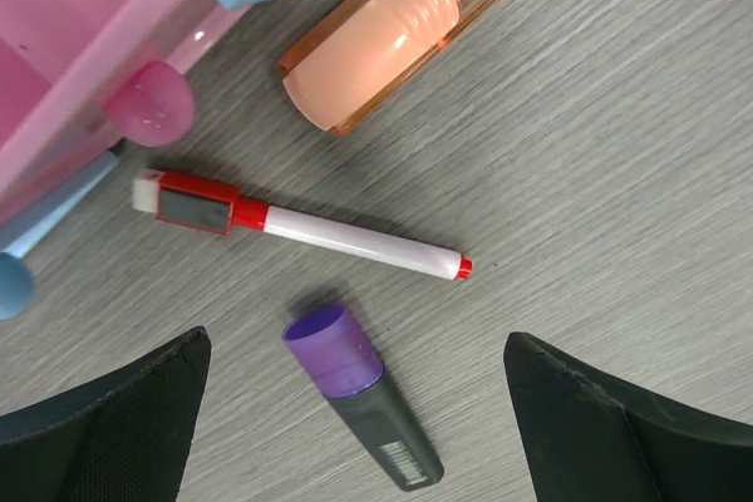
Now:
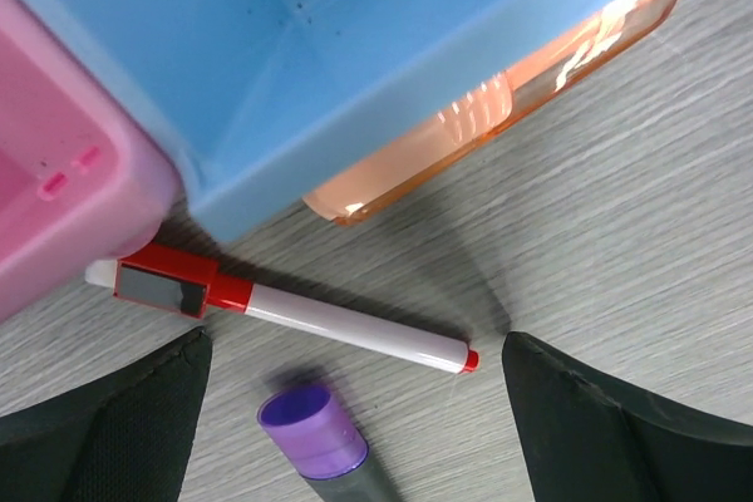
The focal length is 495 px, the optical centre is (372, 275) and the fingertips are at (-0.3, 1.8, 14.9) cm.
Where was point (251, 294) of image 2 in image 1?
[269, 212]
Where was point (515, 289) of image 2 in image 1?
[495, 196]
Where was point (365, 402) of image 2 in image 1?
[379, 325]
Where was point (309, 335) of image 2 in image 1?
[323, 254]
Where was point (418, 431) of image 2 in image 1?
[430, 354]
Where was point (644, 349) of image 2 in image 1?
[626, 250]
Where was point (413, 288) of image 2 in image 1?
[407, 201]
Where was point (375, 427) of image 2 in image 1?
[391, 352]
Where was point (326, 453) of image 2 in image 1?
[344, 368]
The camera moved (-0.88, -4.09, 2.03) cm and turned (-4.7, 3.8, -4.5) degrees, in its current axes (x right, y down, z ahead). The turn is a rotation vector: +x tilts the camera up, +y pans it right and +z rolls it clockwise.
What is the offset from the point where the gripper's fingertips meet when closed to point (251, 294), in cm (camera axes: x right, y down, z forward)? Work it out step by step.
Match in image 1: (269, 212)
Lens distortion: small
Corrected for the turn = (269, 212) rotated by (4.7, -3.8, 4.5) degrees = (240, 159)
Parallax in y = 159 - 294 = -135 px
Pixels from centre = 159 - 275 = -116 px
Depth = (focal length × move down - pixels from centre × move ahead) / parallax = (495 × (-4.09) - (-116) × 2.03) / (-135) = (-2024.55 - (-235.48)) / (-135) = -1789.07 / (-135) = 13.3 cm
Right of the camera = (x - centre x) × depth / focal length = (251 - 372) × 13.3 / 495 = -3.3 cm
Down from the camera = (y - centre y) × depth / focal length = (294 - 275) × 13.3 / 495 = 0.5 cm
Offset = (right, down, depth) - fingertips = (-3.3, 0.5, 13.3) - (-0.3, 1.8, 14.9) = (-3.0, -1.3, -1.6) cm
Is that point where the fingertips would close? no
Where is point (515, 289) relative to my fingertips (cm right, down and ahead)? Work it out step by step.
Match in image 1: (495, 196)
Lens distortion: small
Corrected for the turn = (495, 196) rotated by (4.7, -3.8, 4.5) degrees = (470, 164)
Parallax in y = 164 - 289 = -125 px
Pixels from centre = 164 - 275 = -111 px
Depth = (focal length × move down - pixels from centre × move ahead) / parallax = (495 × (-4.09) - (-111) × 2.03) / (-125) = (-2024.55 - (-225.33)) / (-125) = -1799.22 / (-125) = 14.4 cm
Right of the camera = (x - centre x) × depth / focal length = (515 - 372) × 14.4 / 495 = 4.2 cm
Down from the camera = (y - centre y) × depth / focal length = (289 - 275) × 14.4 / 495 = 0.4 cm
Offset = (right, down, depth) - fingertips = (4.2, 0.4, 14.4) - (-0.3, 1.8, 14.9) = (4.5, -1.4, -0.5) cm
Is that point where the fingertips would close? maybe
